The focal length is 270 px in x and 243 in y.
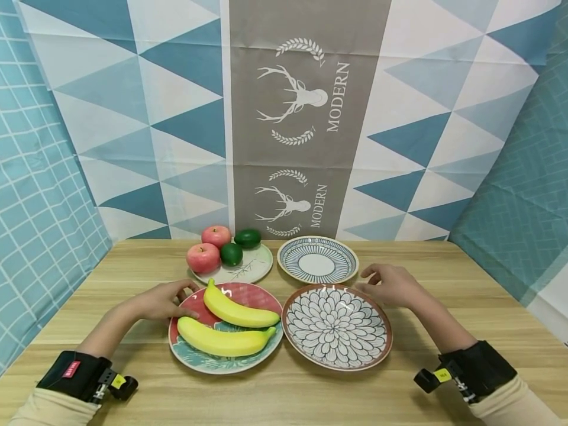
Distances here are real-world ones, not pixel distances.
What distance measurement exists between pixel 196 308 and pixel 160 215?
1.093 feet

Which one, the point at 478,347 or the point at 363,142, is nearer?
the point at 478,347

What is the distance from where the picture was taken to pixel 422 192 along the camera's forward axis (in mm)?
744

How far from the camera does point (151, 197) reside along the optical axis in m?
0.714

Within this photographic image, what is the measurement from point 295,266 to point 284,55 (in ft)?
1.730

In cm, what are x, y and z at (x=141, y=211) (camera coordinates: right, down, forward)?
(-38.5, -0.3, 73.2)

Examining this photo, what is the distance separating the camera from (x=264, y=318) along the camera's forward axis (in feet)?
1.692

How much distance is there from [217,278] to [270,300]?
156 millimetres

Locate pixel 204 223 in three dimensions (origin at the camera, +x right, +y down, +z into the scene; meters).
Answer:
(-0.228, 0.034, 0.779)

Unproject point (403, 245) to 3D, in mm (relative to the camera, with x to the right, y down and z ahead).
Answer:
(351, 107, 820)

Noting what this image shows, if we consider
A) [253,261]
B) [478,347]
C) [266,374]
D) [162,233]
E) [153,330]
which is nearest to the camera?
[478,347]

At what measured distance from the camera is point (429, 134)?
2.139 ft

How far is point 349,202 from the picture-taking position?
0.762 meters

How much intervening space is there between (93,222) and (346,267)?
0.655 m

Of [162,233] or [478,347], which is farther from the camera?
[162,233]

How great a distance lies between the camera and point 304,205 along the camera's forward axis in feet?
2.506

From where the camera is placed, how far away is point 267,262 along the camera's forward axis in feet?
2.343

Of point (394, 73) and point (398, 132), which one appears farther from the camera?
point (398, 132)

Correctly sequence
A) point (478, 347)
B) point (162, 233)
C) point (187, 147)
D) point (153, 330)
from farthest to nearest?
point (162, 233), point (187, 147), point (153, 330), point (478, 347)

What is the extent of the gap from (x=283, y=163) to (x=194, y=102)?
0.252 m

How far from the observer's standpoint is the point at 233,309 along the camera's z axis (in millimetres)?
536

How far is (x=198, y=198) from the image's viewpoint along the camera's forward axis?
72.7 centimetres

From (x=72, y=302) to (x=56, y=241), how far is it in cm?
15.0
